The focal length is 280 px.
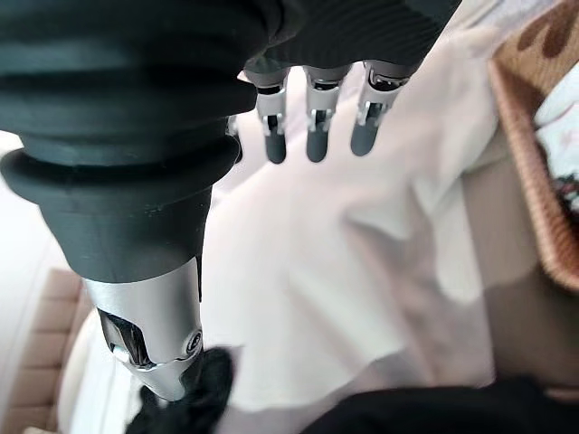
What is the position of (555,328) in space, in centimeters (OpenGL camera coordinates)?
(25.3, -9.1, -25.9)

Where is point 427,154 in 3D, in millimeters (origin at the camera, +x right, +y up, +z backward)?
(172, 88, -333)

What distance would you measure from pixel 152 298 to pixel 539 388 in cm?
33.6

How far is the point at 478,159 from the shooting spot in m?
0.345

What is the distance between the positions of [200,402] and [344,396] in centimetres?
14.0

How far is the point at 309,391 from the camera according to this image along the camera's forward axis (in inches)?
10.19

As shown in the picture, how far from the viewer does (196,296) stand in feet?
0.265

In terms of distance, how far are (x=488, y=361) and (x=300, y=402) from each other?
18.6 centimetres

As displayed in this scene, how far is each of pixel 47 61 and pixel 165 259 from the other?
4.1 cm

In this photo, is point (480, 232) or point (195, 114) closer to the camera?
point (195, 114)

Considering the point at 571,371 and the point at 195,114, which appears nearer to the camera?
the point at 195,114

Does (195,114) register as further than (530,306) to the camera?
No

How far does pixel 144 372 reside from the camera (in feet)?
0.258

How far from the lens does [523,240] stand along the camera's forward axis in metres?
0.291

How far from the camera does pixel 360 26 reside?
82mm

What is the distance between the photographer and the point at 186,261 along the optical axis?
72 mm

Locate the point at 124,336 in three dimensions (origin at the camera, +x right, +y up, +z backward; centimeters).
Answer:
(-3.9, -2.7, -7.3)

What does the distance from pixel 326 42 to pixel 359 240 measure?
0.774 ft

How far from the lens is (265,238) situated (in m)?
0.332

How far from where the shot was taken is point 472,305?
0.295 meters

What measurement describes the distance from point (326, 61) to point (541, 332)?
318 mm
